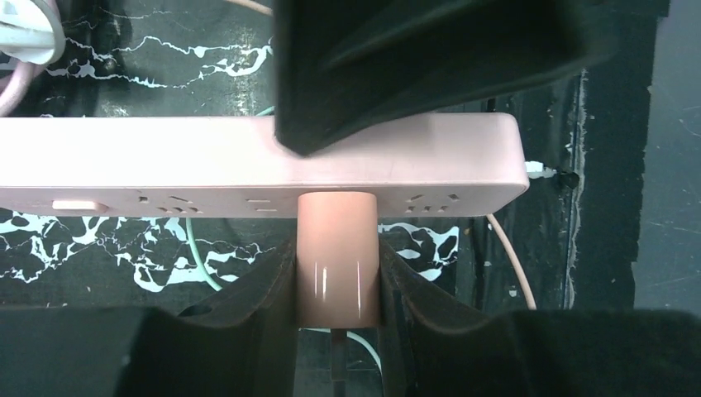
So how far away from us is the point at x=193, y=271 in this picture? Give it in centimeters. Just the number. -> 23.2
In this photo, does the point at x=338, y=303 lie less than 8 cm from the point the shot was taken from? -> no
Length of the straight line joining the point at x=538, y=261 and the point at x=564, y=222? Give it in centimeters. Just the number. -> 3.4
